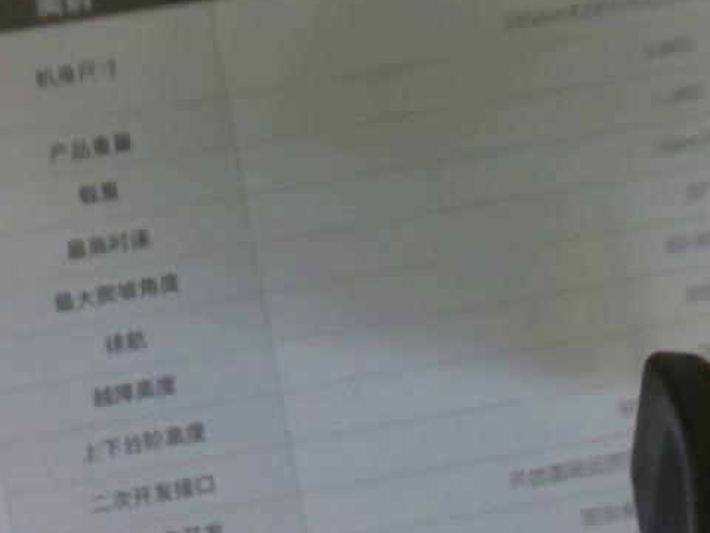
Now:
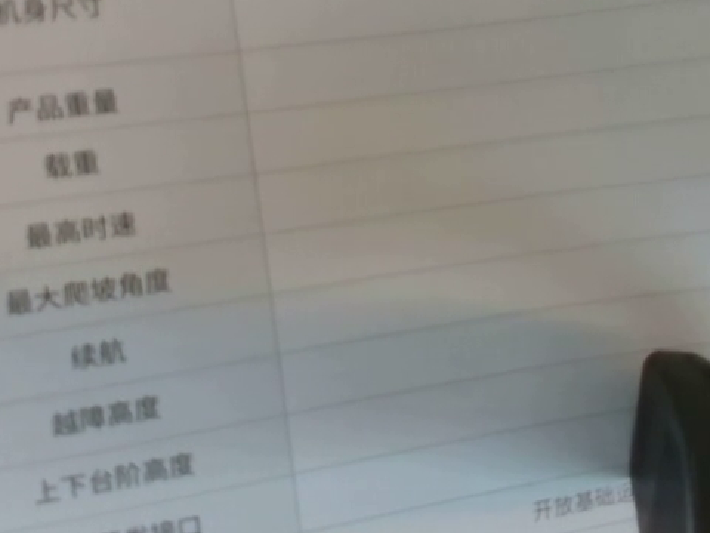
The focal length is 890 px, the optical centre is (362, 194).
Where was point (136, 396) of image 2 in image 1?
[157, 375]
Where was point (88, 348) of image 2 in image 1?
[117, 338]
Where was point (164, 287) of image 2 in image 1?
[175, 288]
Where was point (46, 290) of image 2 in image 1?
[84, 292]
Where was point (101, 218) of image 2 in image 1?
[123, 234]
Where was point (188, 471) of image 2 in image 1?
[201, 437]
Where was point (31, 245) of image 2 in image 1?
[71, 256]
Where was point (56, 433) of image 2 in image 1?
[96, 404]
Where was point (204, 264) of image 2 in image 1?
[207, 266]
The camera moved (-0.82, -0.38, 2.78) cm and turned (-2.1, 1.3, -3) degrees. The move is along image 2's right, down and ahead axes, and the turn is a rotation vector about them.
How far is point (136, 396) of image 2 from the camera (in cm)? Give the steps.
Match in image 1: (157, 375)
Lens distortion: small
Corrected for the turn = (157, 375) rotated by (2.1, -1.3, 3) degrees = (129, 331)
Parallax in y = 331 - 396 = -65 px
Pixels from centre = 331 - 194 = 137 px
Depth = (focal length * move down - pixels from centre * move ahead) / parallax = (890 * (-0.38) - 137 * 2.78) / (-65) = (-338.2 - 380.86) / (-65) = -719.06 / (-65) = 11.1 cm
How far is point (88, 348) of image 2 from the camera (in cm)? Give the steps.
Match in image 1: (117, 338)
Lens distortion: small
Corrected for the turn = (117, 338) rotated by (2.1, -1.3, 3) degrees = (90, 292)
Parallax in y = 292 - 348 = -56 px
Pixels from centre = 292 - 194 = 98 px
Depth = (focal length * move down - pixels from centre * move ahead) / parallax = (890 * (-0.38) - 98 * 2.78) / (-56) = (-338.2 - 272.44) / (-56) = -610.64 / (-56) = 10.9 cm
